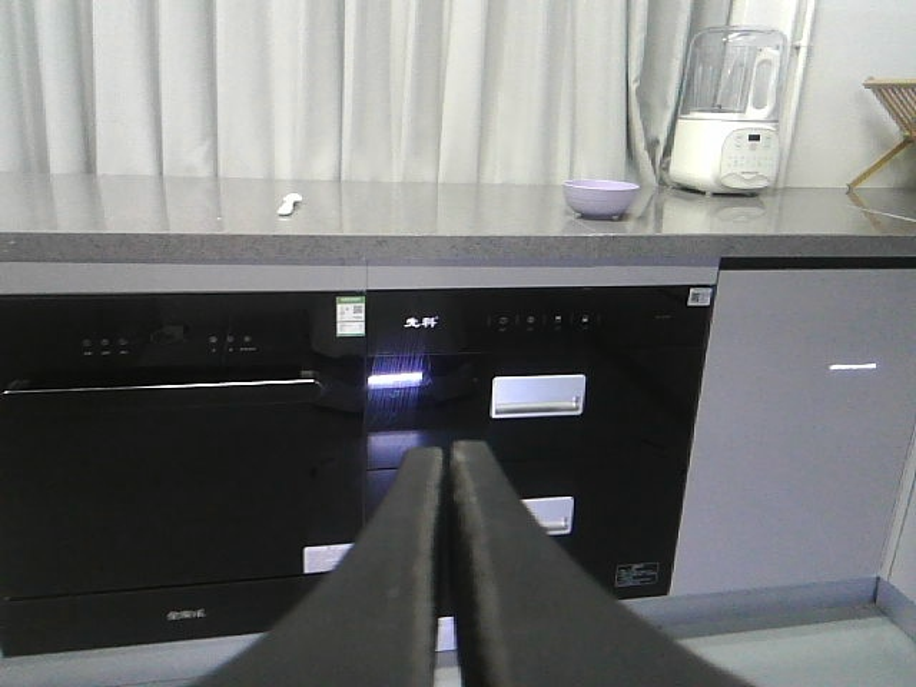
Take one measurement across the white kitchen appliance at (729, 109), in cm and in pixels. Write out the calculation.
True span ≈ 20.8 cm
Endpoints: (680, 106), (777, 113)
Apparent span = √((777 - 680)² + (113 - 106)²) = 97 px
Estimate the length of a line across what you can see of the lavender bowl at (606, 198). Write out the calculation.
True span ≈ 11.5 cm
Endpoints: (566, 198), (633, 198)
Apparent span = 633 - 566 = 67 px
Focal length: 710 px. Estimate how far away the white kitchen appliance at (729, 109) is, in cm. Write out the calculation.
Distance = focal length · true span / apparent span = 710 · 20.8 / 97 = 152.2 cm
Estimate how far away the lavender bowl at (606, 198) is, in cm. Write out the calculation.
Distance = focal length · true span / apparent span = 710 · 11.5 / 67 = 121.9 cm
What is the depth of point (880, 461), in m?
1.365
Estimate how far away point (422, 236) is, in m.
1.074
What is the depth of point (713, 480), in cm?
129.5
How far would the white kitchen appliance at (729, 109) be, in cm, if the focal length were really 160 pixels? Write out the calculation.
Distance = focal length · true span / apparent span = 160 · 20.8 / 97 = 34.3 cm
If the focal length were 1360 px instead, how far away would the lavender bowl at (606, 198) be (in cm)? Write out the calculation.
Distance = focal length · true span / apparent span = 1360 · 11.5 / 67 = 233.4 cm
